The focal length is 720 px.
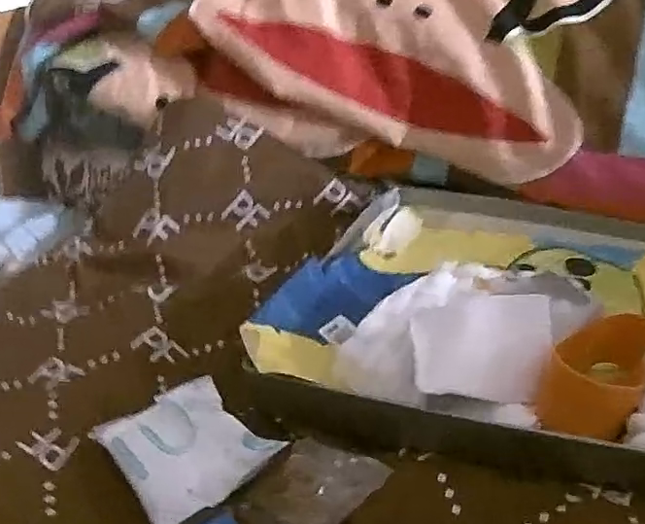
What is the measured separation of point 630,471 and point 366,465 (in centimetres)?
14.4

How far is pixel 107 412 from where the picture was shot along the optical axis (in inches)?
18.06

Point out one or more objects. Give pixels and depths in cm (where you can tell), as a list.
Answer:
- small clear packet (314, 492)
- dark shallow tray (542, 443): 37.4 cm
- orange cup (595, 375): 41.2 cm

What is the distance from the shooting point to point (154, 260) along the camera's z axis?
2.033 feet

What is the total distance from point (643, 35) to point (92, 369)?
1.787 ft

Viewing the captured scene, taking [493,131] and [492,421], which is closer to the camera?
[492,421]

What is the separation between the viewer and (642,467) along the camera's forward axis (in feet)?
1.15

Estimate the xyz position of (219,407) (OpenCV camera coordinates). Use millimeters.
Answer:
(-62, 83, 424)

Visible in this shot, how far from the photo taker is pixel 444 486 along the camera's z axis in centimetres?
38.0

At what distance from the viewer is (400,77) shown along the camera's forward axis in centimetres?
66.8

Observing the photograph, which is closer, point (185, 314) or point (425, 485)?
point (425, 485)

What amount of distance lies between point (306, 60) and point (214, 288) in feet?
0.76

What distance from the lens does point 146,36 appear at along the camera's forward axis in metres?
0.74

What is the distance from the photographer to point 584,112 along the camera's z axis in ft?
2.00

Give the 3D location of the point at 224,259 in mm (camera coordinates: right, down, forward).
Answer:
(-83, -4, 623)

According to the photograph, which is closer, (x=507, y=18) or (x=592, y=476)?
(x=592, y=476)

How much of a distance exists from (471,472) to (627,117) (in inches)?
14.49

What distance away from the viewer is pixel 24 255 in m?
0.65
